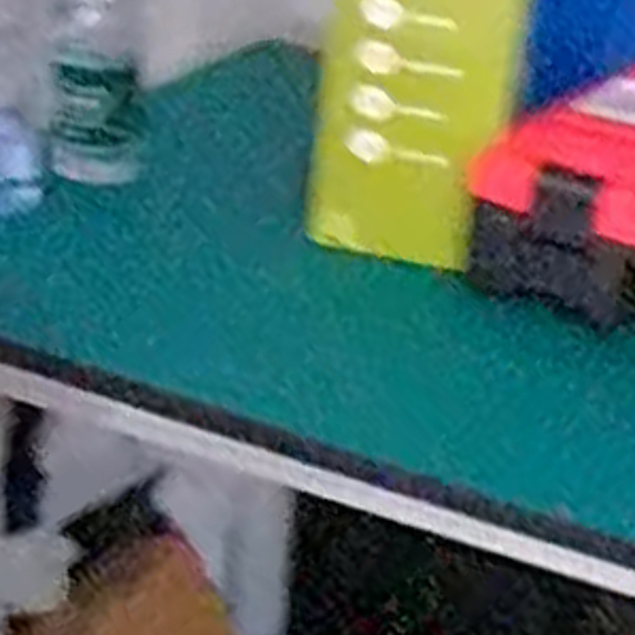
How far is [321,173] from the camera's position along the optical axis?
0.886m

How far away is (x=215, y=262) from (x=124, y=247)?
0.063 m

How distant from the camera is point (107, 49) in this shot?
953 mm

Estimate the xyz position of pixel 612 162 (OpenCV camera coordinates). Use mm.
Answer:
(170, -89, 799)

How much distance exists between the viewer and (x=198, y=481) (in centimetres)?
133.6

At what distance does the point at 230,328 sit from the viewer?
0.947 m

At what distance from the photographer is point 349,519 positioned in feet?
4.615

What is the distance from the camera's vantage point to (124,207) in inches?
37.46

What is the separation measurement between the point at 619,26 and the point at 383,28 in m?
0.387

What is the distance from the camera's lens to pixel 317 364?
93.4 cm

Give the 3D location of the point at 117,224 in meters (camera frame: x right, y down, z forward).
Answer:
(-0.130, -0.062, 0.946)

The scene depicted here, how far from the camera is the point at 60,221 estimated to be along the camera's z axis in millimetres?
927

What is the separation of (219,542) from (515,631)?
302 mm

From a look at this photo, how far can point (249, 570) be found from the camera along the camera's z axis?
1.426 m

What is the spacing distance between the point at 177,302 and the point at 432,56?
0.804ft

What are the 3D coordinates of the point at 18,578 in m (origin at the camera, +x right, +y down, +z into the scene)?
(-0.226, 0.198, 1.125)

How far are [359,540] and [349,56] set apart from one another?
675 mm
